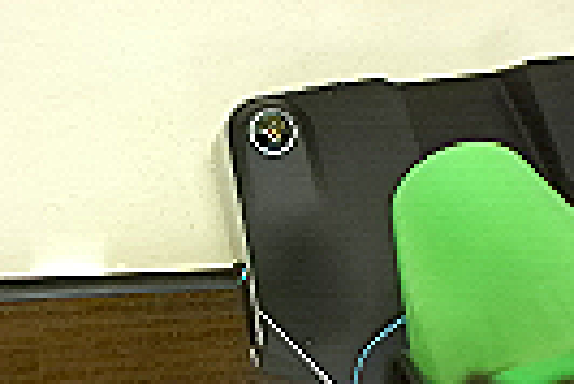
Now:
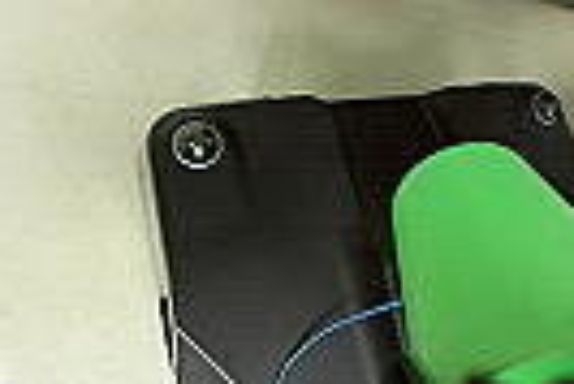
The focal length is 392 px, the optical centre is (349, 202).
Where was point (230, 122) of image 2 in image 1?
[304, 110]
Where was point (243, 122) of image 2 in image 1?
[316, 109]
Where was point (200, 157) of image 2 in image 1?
[275, 144]
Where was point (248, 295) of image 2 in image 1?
[325, 281]
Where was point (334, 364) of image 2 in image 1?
hidden
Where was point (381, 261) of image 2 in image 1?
hidden
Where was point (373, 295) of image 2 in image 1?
hidden
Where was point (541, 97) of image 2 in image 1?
out of view
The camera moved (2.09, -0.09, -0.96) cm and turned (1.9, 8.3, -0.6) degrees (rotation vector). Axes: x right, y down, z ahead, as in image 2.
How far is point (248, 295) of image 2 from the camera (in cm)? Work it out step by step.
Same point in image 1: (325, 281)
Lens distortion: small
Without the rotation = (325, 281) rotated by (-1.9, -8.3, 0.6) degrees = (266, 296)
Parallax in x = 266 − 248 = 18 px
Pixels from centre = 266 − 349 = -83 px
Depth = (focal length × move right − pixels from centre × move ahead) / parallax = (392 × 2.09 − (-83) × (-0.96)) / 18 = (819.28 − 79.68) / 18 = 739.6 / 18 = 41.1 cm
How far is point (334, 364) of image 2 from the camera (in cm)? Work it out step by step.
Same point in image 1: hidden, so can't triangulate
Depth ≈ 41.7 cm
